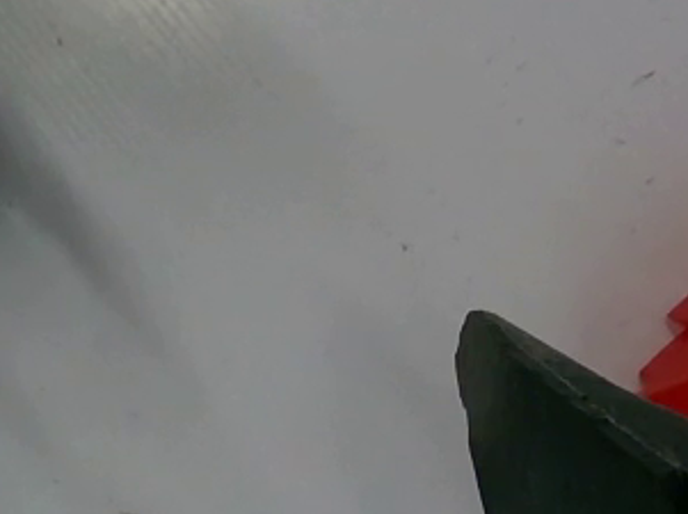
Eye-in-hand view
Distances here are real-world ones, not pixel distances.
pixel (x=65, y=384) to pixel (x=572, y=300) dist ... 21.0 cm.
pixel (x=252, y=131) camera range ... 36.4 cm.
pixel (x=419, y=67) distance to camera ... 37.2 cm.
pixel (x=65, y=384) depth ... 35.6 cm.
